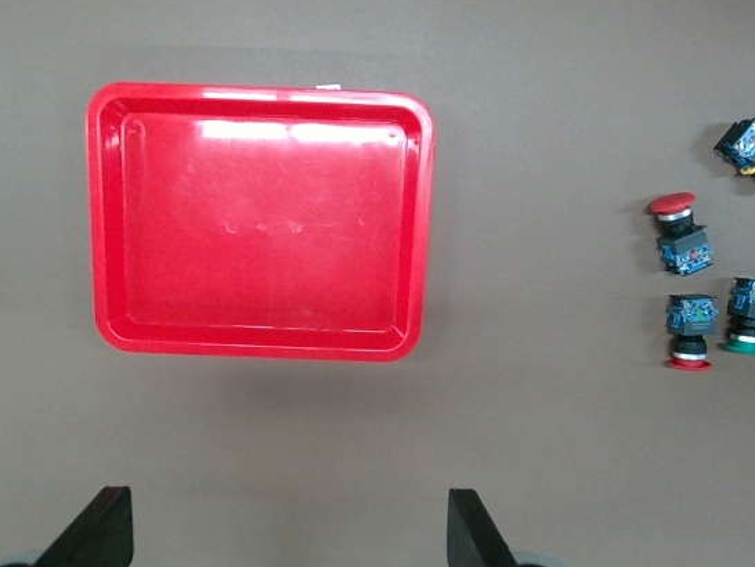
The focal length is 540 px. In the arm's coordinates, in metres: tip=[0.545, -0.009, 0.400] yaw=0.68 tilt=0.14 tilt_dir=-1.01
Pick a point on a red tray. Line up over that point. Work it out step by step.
Red tray: at (260, 215)
Spot straight below the gripper: (321, 271)
Offset right in the image: about -0.061 m
Offset up in the image: about 0.060 m
Image right, in the arm's axes = (cos(yaw), sin(yaw)) = (cos(0.68), sin(0.68)) = (0.778, 0.629)
Image up, in the arm's axes = (-sin(yaw), cos(yaw)) = (-0.629, 0.778)
Move = offset right * image right + offset up * image up = -0.061 * (0.778, 0.629) + 0.060 * (-0.629, 0.778) = (-0.085, 0.008) m
Goal = tip + move = (0.545, -0.009) + (-0.085, 0.008) = (0.460, -0.001) m
Distance to move = sqrt((-0.085)^2 + 0.008^2) = 0.085 m
Lined up to begin with (within 0.02 m)? 0.085 >= 0.02, so no
